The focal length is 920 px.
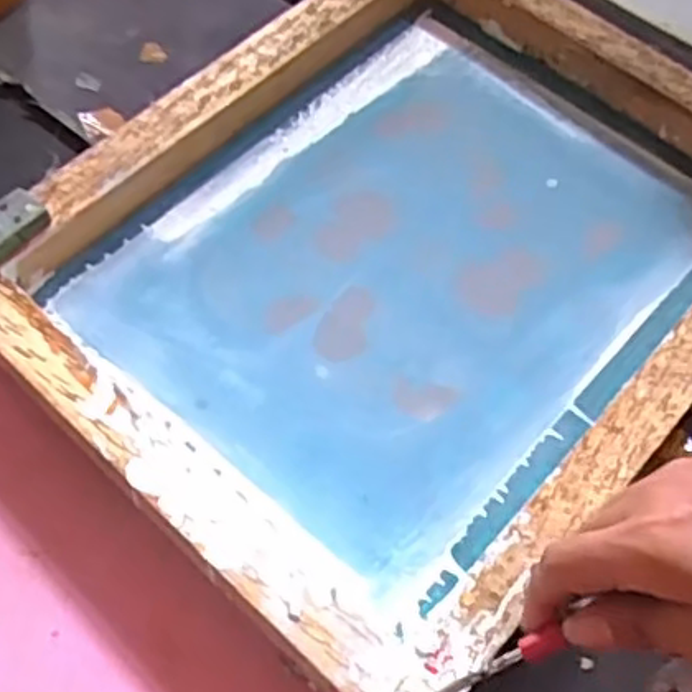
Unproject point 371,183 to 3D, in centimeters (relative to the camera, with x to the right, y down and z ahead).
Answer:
(1.7, -10.9, 61.4)

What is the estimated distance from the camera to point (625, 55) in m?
0.65

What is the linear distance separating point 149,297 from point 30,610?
0.19 meters

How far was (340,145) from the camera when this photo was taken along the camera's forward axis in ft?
2.07

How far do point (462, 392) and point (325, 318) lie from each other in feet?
0.30

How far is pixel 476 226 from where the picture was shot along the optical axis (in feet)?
1.99

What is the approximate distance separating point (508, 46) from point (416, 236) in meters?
0.19

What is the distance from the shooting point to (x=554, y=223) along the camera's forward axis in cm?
61.4

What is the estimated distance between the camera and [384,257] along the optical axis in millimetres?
585

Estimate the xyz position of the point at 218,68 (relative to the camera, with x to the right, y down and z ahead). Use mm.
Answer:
(-86, -187, 611)

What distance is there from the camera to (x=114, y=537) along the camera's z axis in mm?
493

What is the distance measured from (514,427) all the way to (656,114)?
26.7 centimetres

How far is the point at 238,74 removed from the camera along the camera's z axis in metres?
0.61

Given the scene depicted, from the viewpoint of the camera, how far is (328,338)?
1.799ft

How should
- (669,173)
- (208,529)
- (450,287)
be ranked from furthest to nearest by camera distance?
1. (669,173)
2. (450,287)
3. (208,529)

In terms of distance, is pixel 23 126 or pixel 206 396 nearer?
pixel 206 396

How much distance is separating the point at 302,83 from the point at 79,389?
0.922 ft

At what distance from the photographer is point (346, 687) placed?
16.71 inches

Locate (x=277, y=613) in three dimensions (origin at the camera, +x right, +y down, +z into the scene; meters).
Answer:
(-0.033, 0.127, 0.439)

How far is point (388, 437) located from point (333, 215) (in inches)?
6.27

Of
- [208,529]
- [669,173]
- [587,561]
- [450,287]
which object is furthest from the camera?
[669,173]

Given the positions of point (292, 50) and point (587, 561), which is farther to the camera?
point (292, 50)
